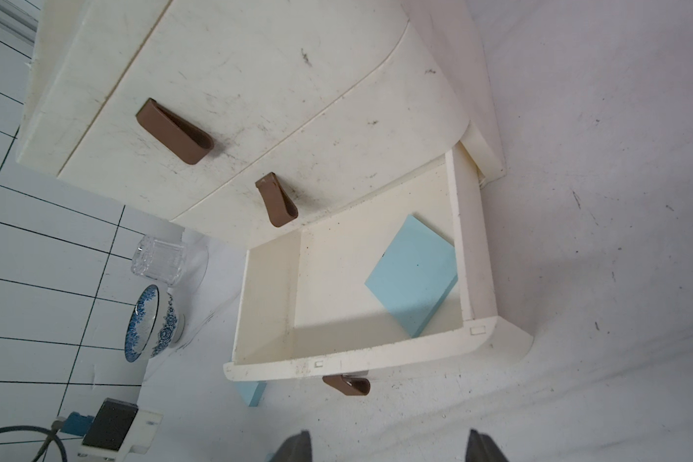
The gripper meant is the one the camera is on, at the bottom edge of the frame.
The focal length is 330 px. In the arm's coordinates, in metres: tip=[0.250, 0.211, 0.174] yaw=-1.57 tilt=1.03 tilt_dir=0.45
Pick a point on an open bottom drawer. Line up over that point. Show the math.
Open bottom drawer: at (378, 358)
Spot straight below the gripper: (533, 437)
Error right in the image ≈ -0.070 m
Error up in the image ≈ 0.043 m
Image right, in the arm's axes = (cos(yaw), sin(yaw)) = (cos(-1.57), sin(-1.57)) = (0.001, -1.000)
Image up, in the arm's axes = (-sin(yaw), cos(yaw)) = (1.000, 0.001)
Move = error right * image right + error up * image up = -0.070 * (0.001, -1.000) + 0.043 * (1.000, 0.001) = (0.043, 0.070) m
Goal = tip + move = (0.250, 0.211) + (0.043, 0.070) = (0.293, 0.281) m
Length of the move = sqrt(0.043^2 + 0.070^2) = 0.082 m
Lined up before the move (within 0.02 m)? 0.082 >= 0.02, so no
